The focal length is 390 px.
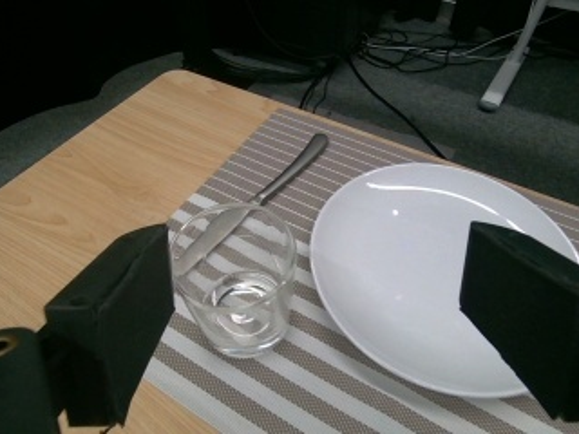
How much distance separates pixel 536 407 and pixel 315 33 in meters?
1.492

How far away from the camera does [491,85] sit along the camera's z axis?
5.055 ft

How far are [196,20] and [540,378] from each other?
1.558 m

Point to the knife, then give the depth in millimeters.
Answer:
(263, 192), 354 millimeters

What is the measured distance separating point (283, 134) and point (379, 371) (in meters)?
0.254

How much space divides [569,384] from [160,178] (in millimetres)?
360

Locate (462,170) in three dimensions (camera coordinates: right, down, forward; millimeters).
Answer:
(154, -41, 353)

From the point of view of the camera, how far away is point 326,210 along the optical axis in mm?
325

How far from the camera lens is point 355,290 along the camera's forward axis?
29.4cm

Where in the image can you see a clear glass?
[234,279]

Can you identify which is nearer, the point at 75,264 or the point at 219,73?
the point at 75,264

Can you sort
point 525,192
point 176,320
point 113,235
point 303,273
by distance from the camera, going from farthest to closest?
point 525,192, point 113,235, point 303,273, point 176,320

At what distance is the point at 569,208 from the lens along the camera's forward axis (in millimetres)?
351

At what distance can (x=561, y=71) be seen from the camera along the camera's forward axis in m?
1.685

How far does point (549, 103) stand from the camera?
1541 millimetres

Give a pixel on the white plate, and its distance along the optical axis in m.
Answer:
[433, 263], 0.312 m

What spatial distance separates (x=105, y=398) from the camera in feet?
0.214

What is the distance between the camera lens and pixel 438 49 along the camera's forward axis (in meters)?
1.756

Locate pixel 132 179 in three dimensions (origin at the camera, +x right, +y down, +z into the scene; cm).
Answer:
(-15.1, -3.6, 37.5)

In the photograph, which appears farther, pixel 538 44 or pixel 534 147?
pixel 538 44
